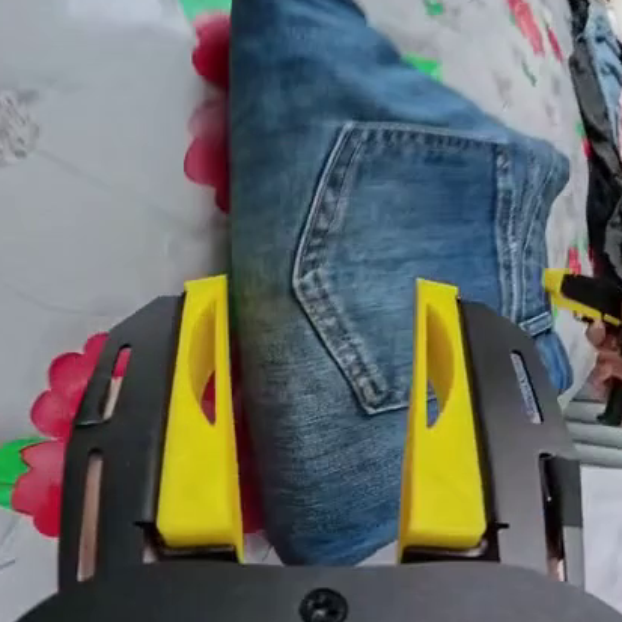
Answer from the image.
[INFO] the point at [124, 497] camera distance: 0.067m
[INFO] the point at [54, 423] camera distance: 0.138m
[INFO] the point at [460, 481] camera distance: 0.070m
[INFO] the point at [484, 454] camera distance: 0.074m
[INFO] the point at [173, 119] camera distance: 0.166m
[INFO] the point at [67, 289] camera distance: 0.142m
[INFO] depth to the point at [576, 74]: 0.659m
